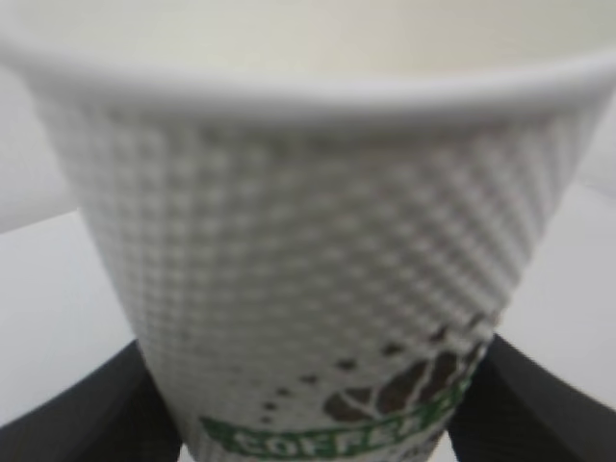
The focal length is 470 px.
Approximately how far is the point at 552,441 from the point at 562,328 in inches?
7.57

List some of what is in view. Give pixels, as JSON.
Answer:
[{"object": "cup", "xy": [308, 242]}]

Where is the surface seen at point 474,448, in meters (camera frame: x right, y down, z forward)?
(0.033, 0.047, 0.096)

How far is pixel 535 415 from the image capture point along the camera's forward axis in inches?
2.84

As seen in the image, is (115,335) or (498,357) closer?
(498,357)

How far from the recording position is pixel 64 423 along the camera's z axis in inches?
2.77

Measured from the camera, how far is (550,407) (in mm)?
74

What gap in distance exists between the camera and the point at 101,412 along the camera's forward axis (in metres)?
0.074

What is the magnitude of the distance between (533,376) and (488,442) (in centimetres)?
1.6

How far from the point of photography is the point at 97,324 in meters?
0.232

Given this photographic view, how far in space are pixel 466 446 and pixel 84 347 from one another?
0.183 m

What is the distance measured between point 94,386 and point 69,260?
0.713 feet

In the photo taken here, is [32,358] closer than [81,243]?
Yes

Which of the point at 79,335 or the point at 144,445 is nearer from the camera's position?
the point at 144,445

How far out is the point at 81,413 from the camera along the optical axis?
0.240ft

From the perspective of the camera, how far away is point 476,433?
0.094 meters

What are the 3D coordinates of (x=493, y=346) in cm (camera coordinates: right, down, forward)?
(3.7, 2.6, 9.5)

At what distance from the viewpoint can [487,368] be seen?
0.292ft
